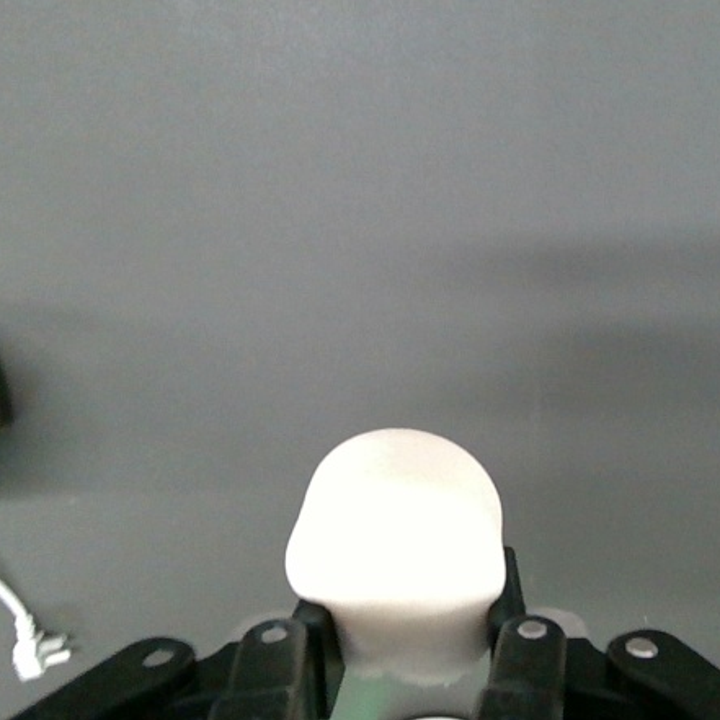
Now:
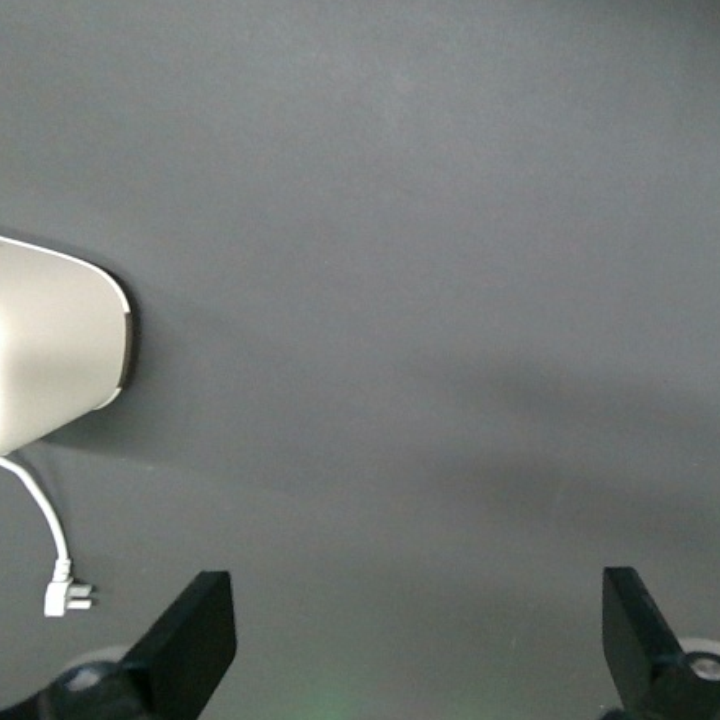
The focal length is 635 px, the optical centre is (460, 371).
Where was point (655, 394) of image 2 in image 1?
[616, 263]
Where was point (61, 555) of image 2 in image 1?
[18, 614]
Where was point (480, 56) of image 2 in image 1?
out of view
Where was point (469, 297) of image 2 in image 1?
[358, 207]
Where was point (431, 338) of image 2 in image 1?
[330, 269]
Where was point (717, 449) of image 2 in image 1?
[707, 309]
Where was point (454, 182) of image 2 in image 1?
[292, 64]
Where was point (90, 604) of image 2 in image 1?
[70, 654]
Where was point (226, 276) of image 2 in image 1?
[65, 263]
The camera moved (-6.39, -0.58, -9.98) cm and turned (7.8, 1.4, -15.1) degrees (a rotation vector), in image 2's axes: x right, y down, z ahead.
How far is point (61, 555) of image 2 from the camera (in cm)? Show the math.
In image 1: (18, 614)
Lens distortion: small
Corrected for the turn = (18, 614) rotated by (-7.8, -1.4, 15.1) degrees = (-93, 585)
Parallax in x = -93 - 61 = -154 px
Pixels from centre = -93 - 460 = -553 px
Depth = (focal length * move right - pixels from centre * move ahead) / parallax = (635 * (-6.39) - (-553) * (-9.98)) / (-154) = (-4057.65 - 5518.94) / (-154) = -9576.59 / (-154) = 62.2 cm
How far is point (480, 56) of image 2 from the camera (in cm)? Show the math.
In image 1: out of view, so can't triangulate
Depth ~ 48.9 cm
